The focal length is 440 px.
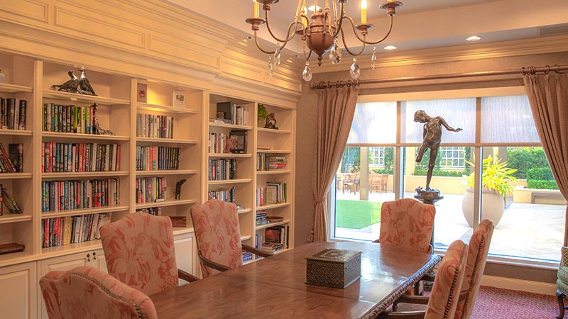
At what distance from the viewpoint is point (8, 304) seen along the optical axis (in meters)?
2.82

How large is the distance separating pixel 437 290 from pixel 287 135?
4.54 meters

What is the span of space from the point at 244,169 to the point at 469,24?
290 cm

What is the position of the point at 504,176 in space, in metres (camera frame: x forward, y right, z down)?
(4.97, 2.49, 0.20)

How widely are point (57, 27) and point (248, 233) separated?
3.11 m

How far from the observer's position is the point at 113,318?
1.23 m

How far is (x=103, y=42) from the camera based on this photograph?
10.5 ft

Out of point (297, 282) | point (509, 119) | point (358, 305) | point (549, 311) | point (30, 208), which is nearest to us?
point (358, 305)

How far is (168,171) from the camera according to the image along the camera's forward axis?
13.2ft

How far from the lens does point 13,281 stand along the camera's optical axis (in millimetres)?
2842

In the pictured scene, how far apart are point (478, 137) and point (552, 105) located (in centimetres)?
79

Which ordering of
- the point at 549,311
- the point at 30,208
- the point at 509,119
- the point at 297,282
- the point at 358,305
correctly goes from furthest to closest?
the point at 509,119 > the point at 549,311 > the point at 30,208 > the point at 297,282 > the point at 358,305

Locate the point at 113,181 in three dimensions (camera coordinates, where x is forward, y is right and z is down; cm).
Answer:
(364, -141, 18)

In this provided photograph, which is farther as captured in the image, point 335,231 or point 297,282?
point 335,231

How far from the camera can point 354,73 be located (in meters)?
2.65

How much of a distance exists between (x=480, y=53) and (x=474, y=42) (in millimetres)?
148

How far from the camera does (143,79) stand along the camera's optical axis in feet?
12.0

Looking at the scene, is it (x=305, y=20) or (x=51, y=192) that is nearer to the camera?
(x=305, y=20)

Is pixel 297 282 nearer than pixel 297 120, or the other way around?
pixel 297 282

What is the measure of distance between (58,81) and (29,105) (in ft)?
1.52

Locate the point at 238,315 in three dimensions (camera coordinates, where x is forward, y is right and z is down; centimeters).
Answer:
(194, -20, 68)

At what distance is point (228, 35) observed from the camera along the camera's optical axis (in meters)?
4.29

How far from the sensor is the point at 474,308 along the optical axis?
13.6ft
